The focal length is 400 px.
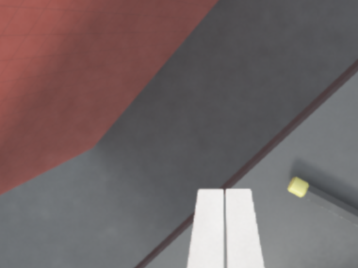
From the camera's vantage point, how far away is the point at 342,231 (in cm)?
22.2

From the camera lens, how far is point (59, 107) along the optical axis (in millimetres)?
853

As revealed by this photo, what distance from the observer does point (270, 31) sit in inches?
42.52

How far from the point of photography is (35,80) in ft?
2.21

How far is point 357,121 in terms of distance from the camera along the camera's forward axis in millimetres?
204

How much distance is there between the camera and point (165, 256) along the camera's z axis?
10.58 inches
